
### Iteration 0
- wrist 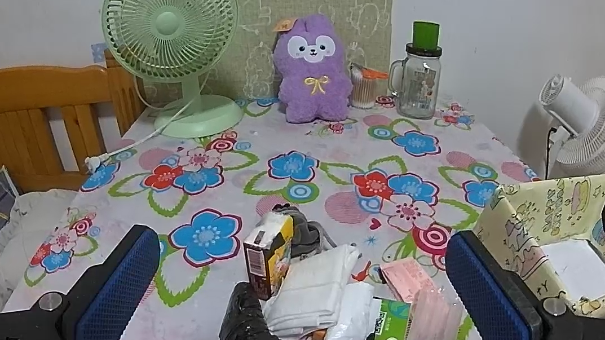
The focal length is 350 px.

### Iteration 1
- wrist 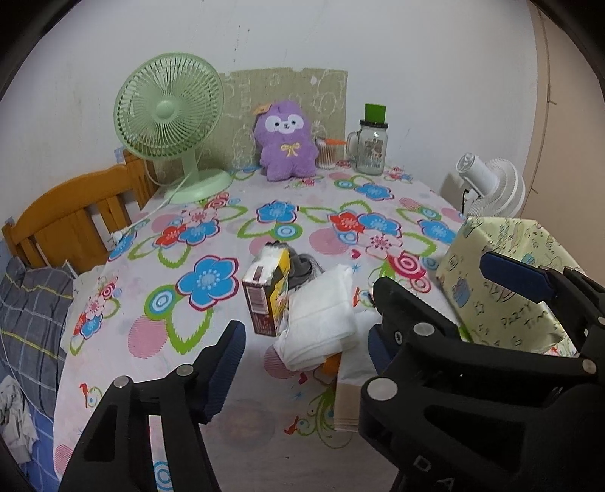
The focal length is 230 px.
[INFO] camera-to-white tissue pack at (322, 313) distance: 18 cm
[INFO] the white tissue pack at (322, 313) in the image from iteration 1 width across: 8 cm
